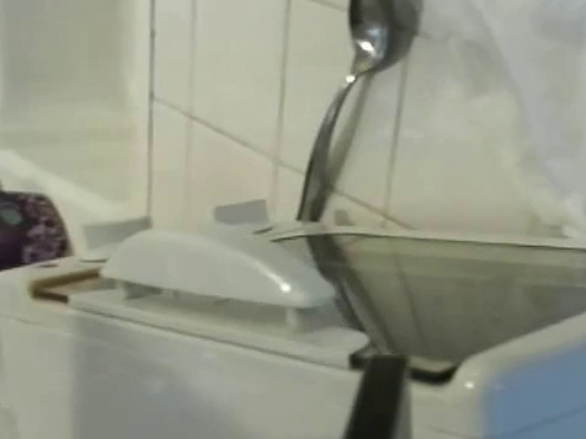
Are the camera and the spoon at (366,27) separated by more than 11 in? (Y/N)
Y
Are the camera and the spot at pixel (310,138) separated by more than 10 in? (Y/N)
Y
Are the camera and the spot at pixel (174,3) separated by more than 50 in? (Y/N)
N
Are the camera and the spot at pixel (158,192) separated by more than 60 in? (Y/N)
N
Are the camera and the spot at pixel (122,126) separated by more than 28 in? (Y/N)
Y
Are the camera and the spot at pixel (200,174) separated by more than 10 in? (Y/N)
Y
